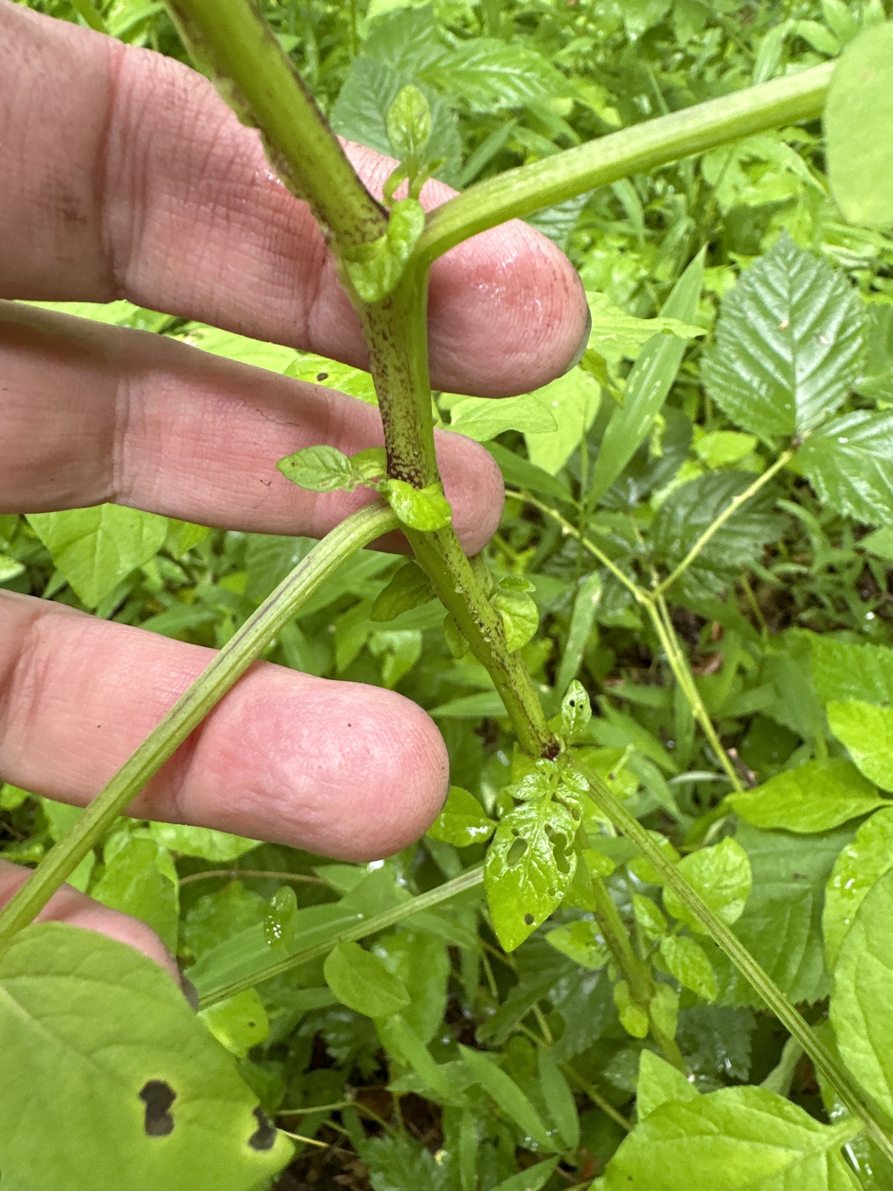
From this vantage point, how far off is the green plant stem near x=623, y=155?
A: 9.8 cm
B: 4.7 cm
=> A: 9.8 cm
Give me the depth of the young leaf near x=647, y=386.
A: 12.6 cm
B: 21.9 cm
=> B: 21.9 cm
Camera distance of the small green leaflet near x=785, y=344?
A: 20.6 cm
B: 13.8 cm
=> A: 20.6 cm
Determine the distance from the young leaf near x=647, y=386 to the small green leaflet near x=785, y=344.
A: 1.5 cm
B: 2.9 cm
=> B: 2.9 cm
